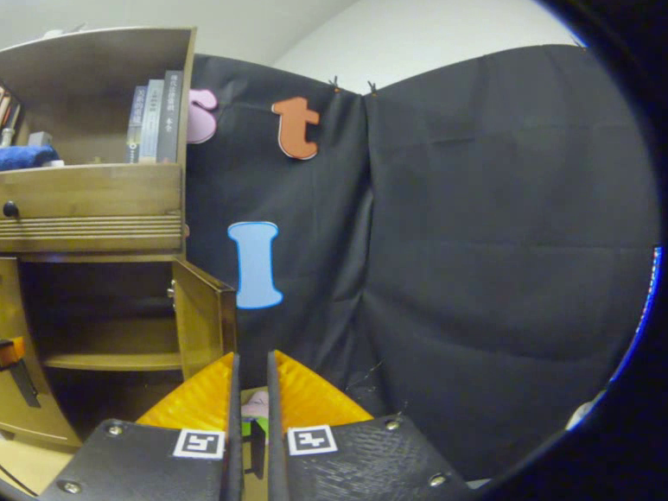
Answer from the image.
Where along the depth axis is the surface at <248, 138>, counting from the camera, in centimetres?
It's roughly 80.6 cm from the lens.
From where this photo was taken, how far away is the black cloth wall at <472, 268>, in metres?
0.746 m.
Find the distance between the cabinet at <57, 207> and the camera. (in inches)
Its depth is about 9.0 in.
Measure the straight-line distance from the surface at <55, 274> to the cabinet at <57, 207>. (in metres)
Approximately 0.382 m.
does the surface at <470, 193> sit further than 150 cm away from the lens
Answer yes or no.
no
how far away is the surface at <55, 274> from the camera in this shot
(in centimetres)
Its depth is about 41.8 cm.
